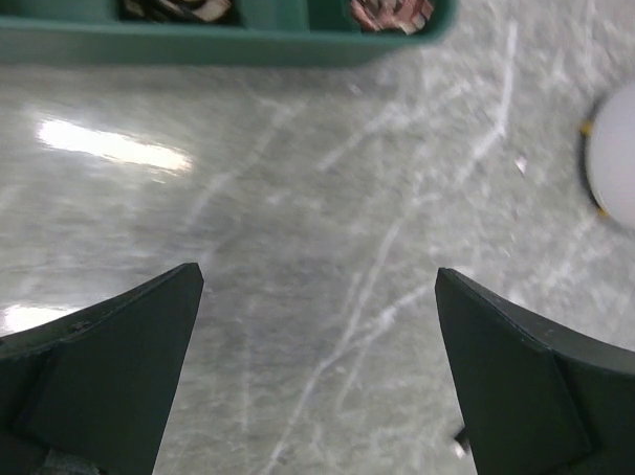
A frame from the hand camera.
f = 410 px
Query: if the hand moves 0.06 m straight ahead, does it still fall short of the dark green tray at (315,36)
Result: yes
